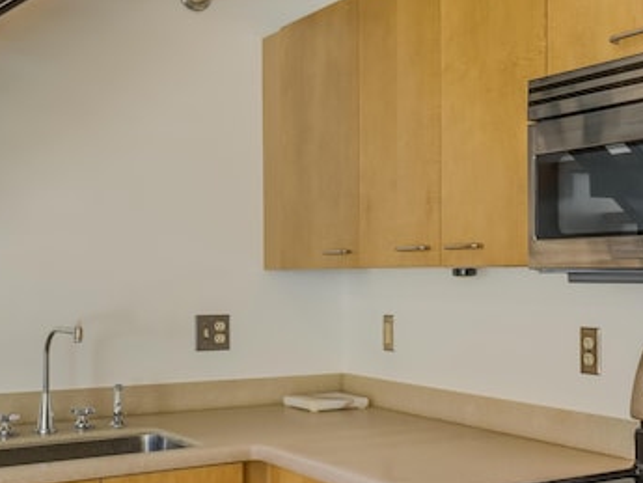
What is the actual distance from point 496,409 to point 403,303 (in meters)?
0.60

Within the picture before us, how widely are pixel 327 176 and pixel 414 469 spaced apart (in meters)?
1.10

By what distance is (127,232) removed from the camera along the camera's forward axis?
3145 millimetres

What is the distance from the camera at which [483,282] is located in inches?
109

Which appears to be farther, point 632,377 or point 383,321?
point 383,321

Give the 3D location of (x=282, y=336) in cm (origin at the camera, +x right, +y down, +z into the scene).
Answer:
(-13, 32, 337)

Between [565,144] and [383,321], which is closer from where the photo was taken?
[565,144]

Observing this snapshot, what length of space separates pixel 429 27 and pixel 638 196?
90 cm

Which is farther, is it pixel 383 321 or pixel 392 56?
pixel 383 321

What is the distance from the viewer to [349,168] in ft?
9.44

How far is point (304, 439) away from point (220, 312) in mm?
791

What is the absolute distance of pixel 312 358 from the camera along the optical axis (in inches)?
135

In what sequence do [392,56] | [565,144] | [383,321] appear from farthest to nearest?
[383,321] > [392,56] > [565,144]

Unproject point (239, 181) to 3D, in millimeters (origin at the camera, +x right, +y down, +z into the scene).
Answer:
(-266, -195, 3337)

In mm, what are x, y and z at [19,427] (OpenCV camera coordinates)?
(-844, 526, 2884)

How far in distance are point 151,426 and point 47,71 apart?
107 centimetres

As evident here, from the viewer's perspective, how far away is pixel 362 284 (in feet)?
11.1

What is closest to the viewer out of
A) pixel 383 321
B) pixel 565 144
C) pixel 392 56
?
pixel 565 144

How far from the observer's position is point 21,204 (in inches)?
118

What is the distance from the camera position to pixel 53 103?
3.03 meters

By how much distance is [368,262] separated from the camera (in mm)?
2768

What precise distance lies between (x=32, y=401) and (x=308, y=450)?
3.17ft

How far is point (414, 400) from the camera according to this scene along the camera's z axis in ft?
9.96
